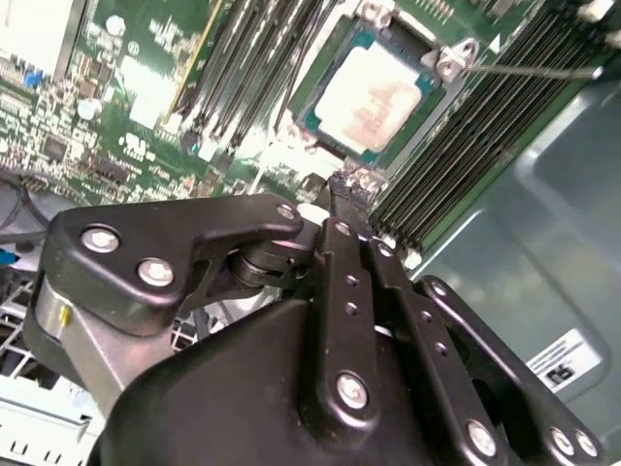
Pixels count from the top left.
Along the viewing direction, how far away is point 474,437? (in centimetres)
Answer: roughly 6.4 centimeters
I'd like the distance from the camera to point 577,67. (in centimetres)
Answer: roughly 18.9 centimeters
Checking: how far is point 434,319 from point 475,224? (in centimetres)
Answer: roughly 14.6 centimeters
Depth of point 475,224 from the viewer? (in centimetres)
Answer: roughly 22.4 centimeters
Is point 434,319 at a shallower depth than point 328,45? Reply YES or NO.
Answer: YES
How far back from the lens is point 279,348? (in centimetres)
Answer: roughly 7.3 centimeters
distance from camera to point 131,118? (in centimetres)
Answer: roughly 20.4 centimeters
Estimate the true distance between point 328,45 and point 131,118. (in centimetres)
Answer: roughly 11.0 centimeters
